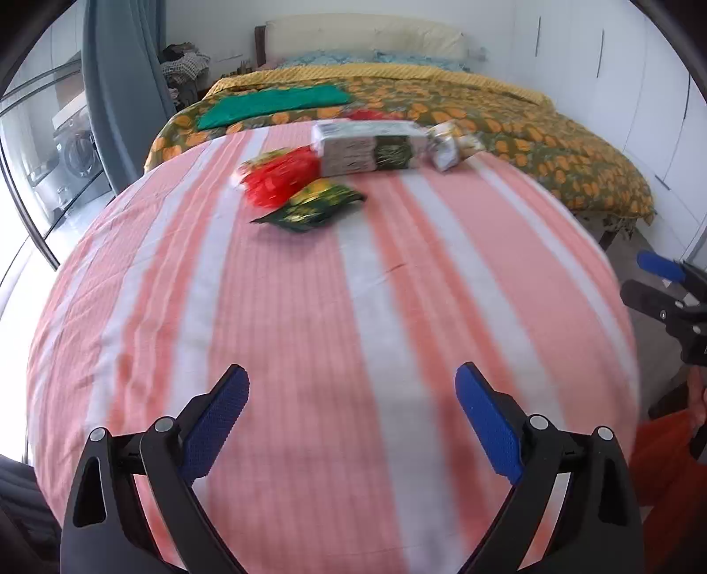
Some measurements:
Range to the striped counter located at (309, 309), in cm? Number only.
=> 16.0
